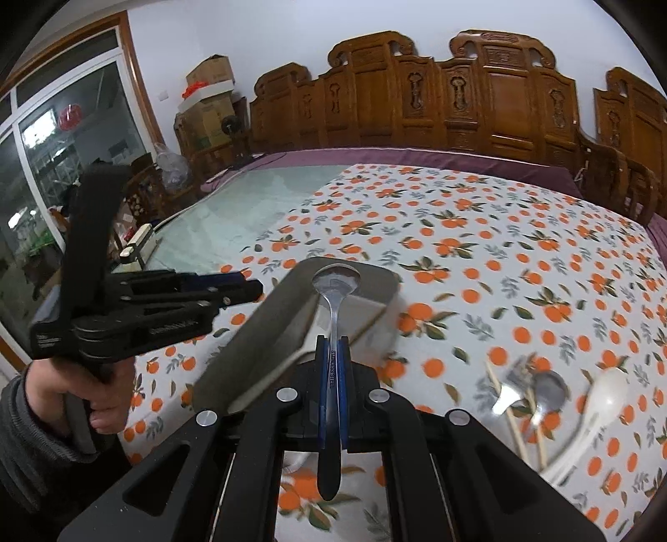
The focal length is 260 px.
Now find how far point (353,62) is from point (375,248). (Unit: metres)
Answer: 1.326
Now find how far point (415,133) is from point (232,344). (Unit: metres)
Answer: 1.258
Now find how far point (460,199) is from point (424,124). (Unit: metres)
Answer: 0.872
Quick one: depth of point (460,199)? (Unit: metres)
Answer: 0.424
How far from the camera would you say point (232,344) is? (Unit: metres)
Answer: 0.225
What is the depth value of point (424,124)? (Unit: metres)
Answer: 1.016
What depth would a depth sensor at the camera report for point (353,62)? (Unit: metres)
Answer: 1.024
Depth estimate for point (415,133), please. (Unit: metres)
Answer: 1.065
